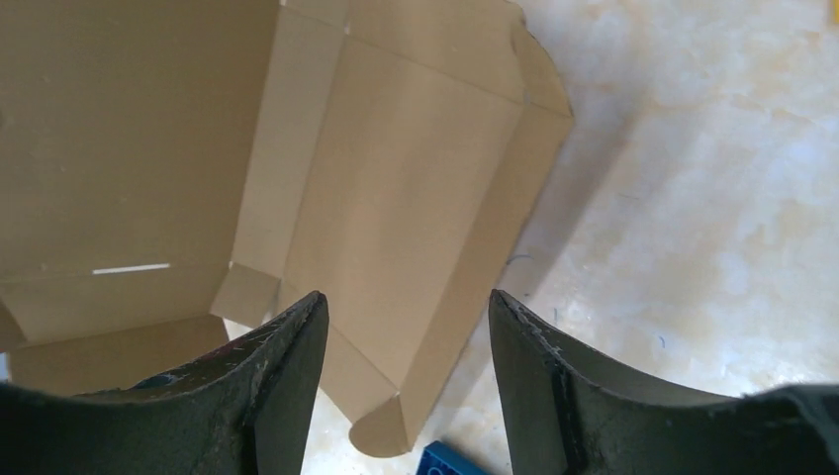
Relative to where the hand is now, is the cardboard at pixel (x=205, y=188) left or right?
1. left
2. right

1

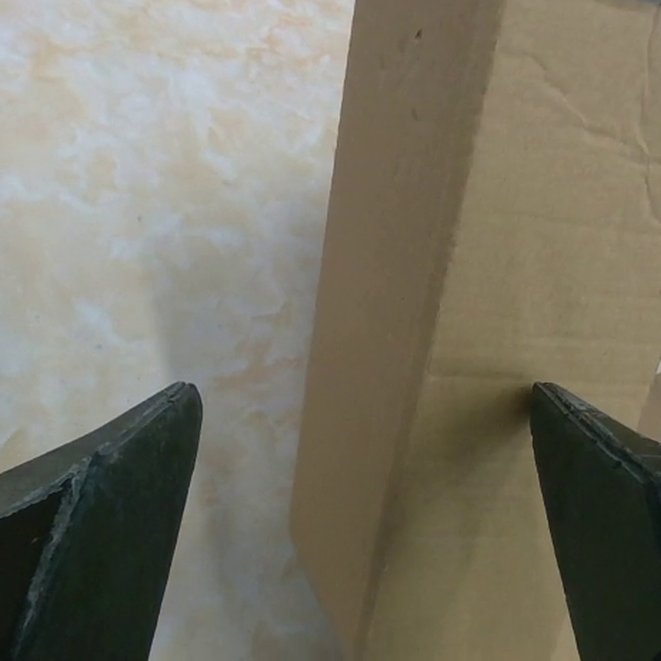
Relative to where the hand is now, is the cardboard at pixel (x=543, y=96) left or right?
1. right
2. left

1

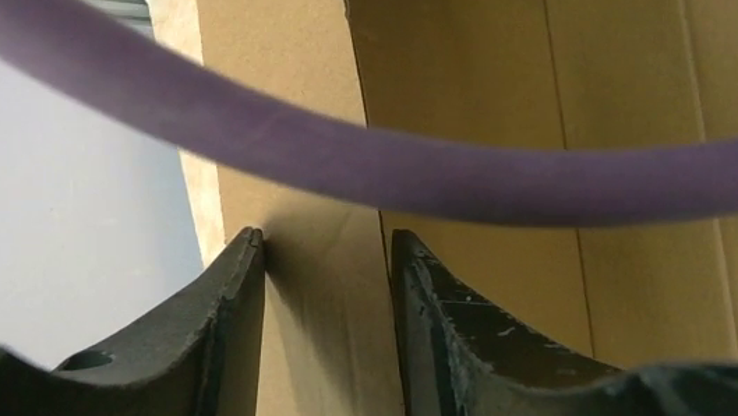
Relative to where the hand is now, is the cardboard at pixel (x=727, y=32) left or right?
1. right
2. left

1

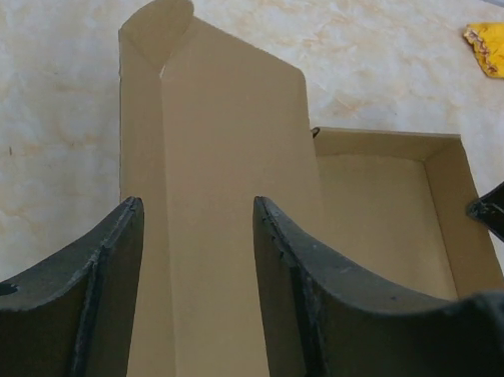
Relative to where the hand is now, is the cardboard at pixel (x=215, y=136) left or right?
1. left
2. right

2

